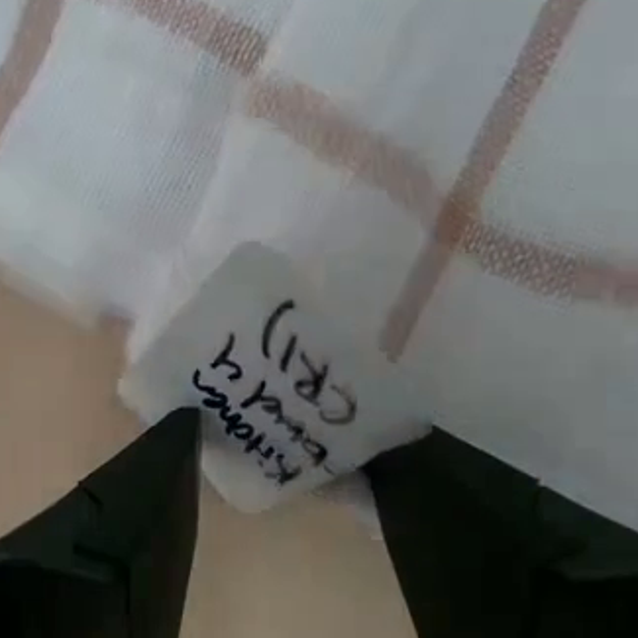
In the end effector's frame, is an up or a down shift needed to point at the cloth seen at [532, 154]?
up
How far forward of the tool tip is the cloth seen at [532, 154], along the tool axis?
18 millimeters
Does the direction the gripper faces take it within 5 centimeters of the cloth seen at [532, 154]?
no
